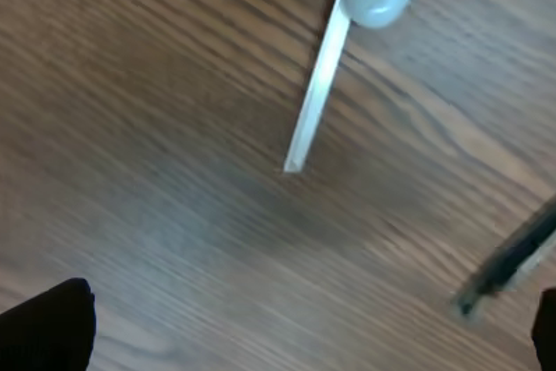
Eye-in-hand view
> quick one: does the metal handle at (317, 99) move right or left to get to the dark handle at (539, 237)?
Right.
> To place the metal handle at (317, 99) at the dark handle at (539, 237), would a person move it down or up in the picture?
Down.
